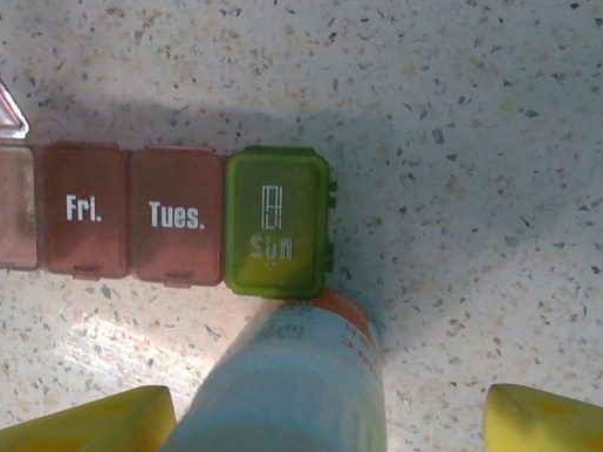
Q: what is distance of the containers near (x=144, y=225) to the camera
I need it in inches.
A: 5.2 inches
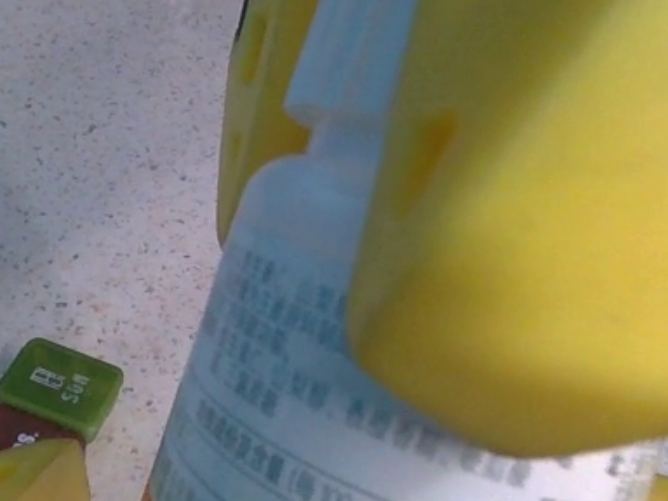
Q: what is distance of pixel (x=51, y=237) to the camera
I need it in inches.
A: 12.5 inches
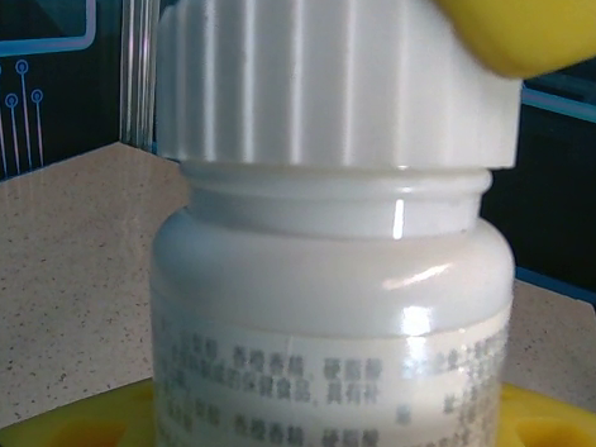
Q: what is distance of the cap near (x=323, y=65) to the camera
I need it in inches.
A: 1.6 inches
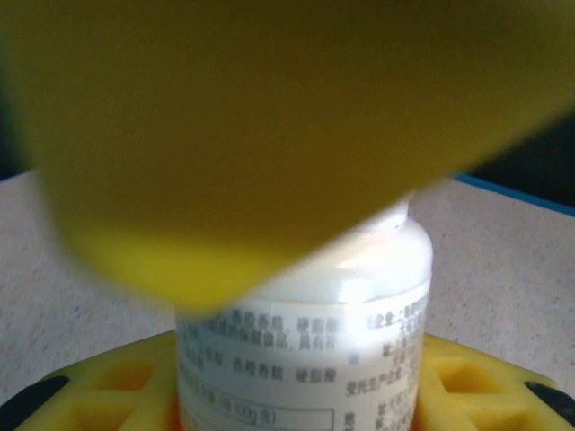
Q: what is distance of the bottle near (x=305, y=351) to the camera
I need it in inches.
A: 1.9 inches
